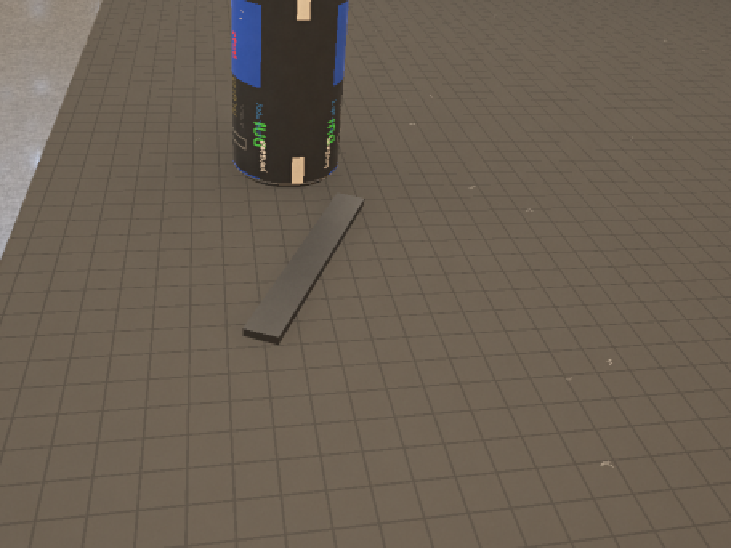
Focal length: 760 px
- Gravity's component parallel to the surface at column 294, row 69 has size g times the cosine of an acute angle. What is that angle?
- 0 degrees.
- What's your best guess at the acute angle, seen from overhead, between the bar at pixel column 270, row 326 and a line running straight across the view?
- 74 degrees.
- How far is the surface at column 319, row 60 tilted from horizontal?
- 90 degrees.
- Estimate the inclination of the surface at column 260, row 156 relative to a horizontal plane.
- 90 degrees.
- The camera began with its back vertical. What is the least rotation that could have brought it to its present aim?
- 35 degrees.
